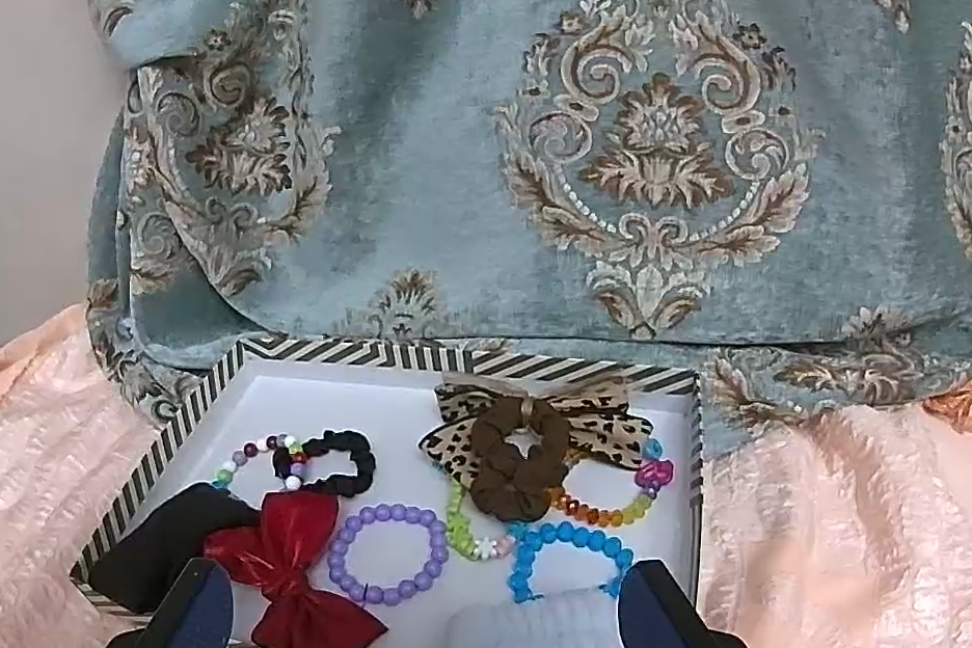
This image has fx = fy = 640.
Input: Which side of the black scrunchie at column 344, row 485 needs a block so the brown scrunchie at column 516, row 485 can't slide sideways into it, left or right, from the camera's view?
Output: right
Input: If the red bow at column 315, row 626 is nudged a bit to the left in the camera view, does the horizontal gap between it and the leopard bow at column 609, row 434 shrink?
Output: no
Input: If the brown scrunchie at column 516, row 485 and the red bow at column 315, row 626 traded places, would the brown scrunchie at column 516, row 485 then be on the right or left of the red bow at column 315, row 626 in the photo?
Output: left
